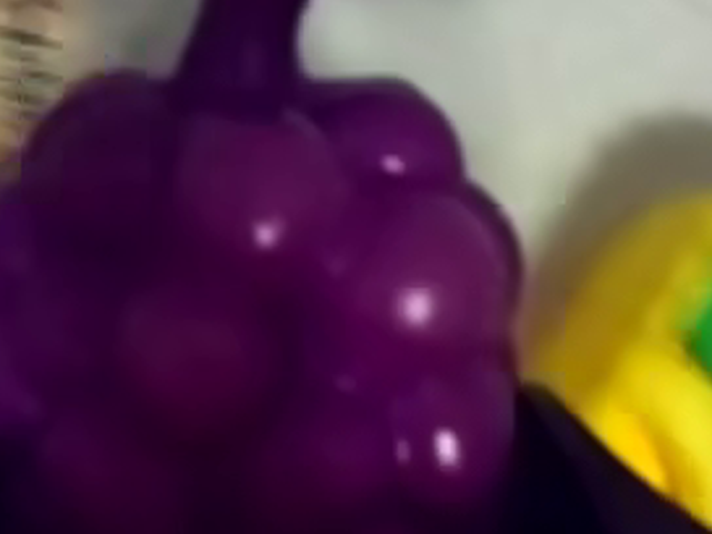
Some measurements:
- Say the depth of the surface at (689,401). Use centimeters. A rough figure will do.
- 34 cm or so.
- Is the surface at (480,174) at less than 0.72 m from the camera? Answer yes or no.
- Yes.
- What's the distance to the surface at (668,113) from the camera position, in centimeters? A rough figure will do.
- Maybe 36 cm.
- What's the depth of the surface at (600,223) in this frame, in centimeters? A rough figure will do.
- Maybe 36 cm.
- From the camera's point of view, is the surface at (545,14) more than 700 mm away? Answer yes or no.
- No.
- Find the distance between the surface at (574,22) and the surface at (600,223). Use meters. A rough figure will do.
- About 0.07 m, straight-line.
